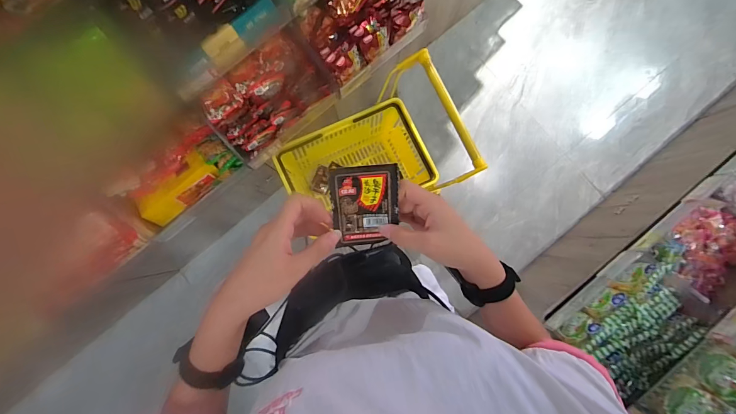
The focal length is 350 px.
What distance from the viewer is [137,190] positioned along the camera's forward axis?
0.87m

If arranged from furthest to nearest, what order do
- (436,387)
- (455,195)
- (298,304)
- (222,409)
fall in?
(455,195), (298,304), (222,409), (436,387)

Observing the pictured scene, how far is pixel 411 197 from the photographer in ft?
1.24

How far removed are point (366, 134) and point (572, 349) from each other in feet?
3.01

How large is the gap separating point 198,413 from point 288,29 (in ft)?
2.60

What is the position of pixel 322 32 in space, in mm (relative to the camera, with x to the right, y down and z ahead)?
(-113, -431, 872)

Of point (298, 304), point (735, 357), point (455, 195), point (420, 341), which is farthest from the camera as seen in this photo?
point (455, 195)

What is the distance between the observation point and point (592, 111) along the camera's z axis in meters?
1.54

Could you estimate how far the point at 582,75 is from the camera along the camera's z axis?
1540 millimetres

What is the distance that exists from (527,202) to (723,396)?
0.93 meters

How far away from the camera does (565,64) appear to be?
1544mm

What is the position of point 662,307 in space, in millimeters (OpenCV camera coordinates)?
(709, 243, 849)

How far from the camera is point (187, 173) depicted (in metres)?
0.91

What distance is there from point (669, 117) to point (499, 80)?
740 millimetres

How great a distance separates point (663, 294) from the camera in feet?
2.77

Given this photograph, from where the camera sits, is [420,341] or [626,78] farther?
[626,78]

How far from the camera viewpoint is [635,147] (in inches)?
58.65

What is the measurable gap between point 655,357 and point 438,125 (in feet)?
3.38

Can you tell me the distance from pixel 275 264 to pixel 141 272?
4.404ft

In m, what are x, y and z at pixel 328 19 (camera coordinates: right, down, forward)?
(-0.097, -0.463, 0.871)

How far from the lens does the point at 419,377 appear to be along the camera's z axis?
30.3 cm

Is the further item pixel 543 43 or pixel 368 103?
pixel 543 43

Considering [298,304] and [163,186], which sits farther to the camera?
[163,186]
